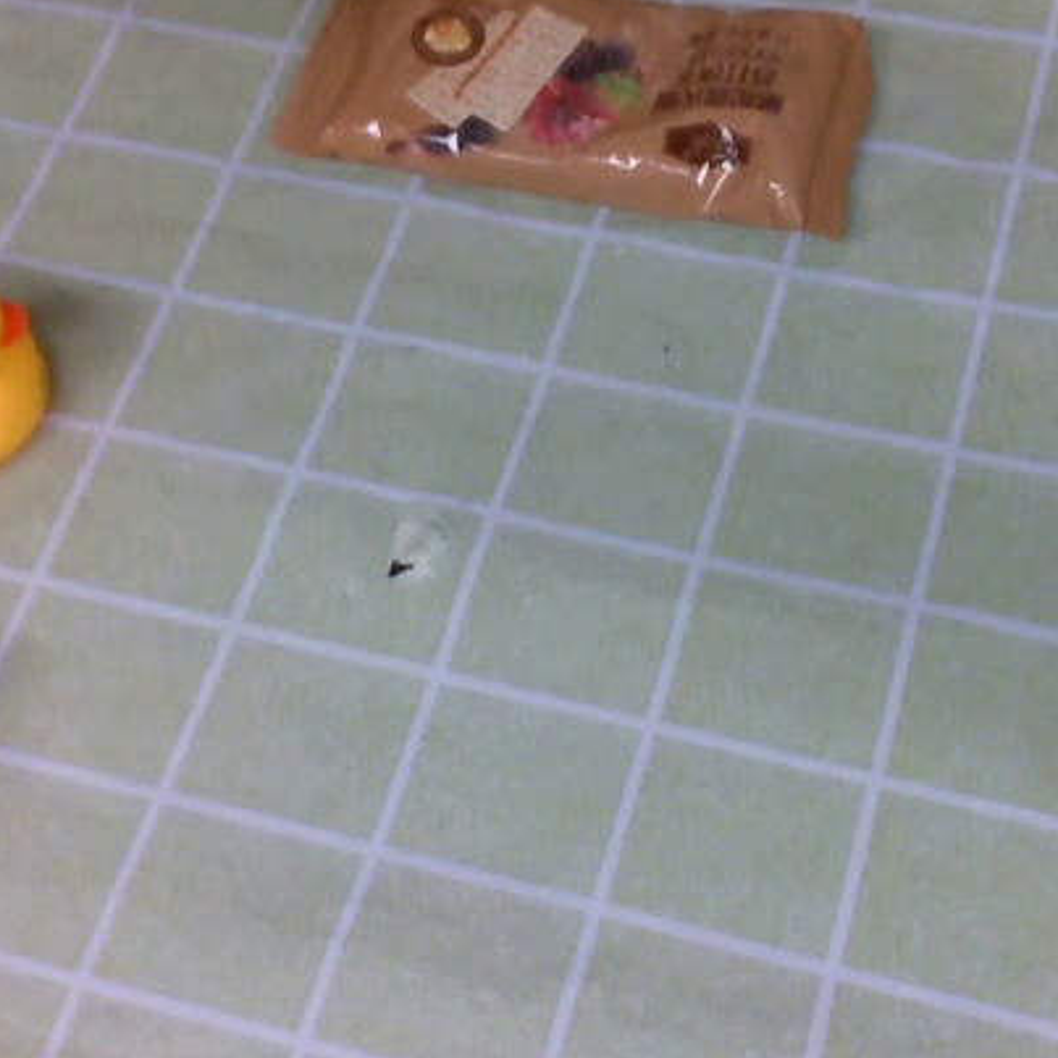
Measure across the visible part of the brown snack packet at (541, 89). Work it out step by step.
True size ≈ 14.1 cm
Edges: (304, 60), (862, 129)
Apparent size = √((862 - 304)² + (129 - 60)²) = 562 px
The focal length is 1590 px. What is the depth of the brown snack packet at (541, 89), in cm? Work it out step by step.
Distance from the camera = focal length · true size / apparent size = 1590 · 14.1 / 562 = 39.9 cm
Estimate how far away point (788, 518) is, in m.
0.351
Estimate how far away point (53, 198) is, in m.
0.405
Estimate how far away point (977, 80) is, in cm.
39.9
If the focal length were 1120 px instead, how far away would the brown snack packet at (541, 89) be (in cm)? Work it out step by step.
Distance from the camera = focal length · true size / apparent size = 1120 · 14.1 / 562 = 28.1 cm
